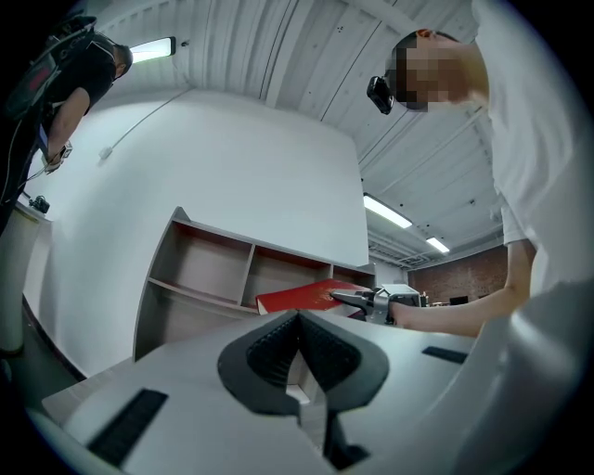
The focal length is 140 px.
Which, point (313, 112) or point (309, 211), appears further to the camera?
point (313, 112)

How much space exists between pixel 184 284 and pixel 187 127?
111.2cm

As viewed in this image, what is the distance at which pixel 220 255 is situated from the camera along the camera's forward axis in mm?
533

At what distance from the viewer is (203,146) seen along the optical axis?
0.702m

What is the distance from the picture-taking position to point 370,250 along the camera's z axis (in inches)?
150.93

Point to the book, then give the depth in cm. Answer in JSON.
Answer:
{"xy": [294, 298], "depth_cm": 35.0}

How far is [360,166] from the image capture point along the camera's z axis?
181.2 centimetres

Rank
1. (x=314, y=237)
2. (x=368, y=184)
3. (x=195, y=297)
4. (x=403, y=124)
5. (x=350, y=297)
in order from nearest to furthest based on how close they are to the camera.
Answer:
(x=350, y=297), (x=195, y=297), (x=314, y=237), (x=403, y=124), (x=368, y=184)

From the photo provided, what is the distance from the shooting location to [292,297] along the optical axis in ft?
1.170

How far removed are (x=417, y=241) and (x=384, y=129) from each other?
128.99 inches

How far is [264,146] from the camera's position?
0.863 meters

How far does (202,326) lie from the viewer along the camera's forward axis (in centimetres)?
41.3

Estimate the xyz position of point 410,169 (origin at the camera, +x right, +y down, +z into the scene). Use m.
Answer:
(1.675, -1.020, 1.608)

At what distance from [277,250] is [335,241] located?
1.282 feet

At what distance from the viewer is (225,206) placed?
2.041ft

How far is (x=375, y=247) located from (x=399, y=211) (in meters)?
1.549

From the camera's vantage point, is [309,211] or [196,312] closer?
[196,312]

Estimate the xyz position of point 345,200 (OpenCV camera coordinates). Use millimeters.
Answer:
(334, -258, 919)
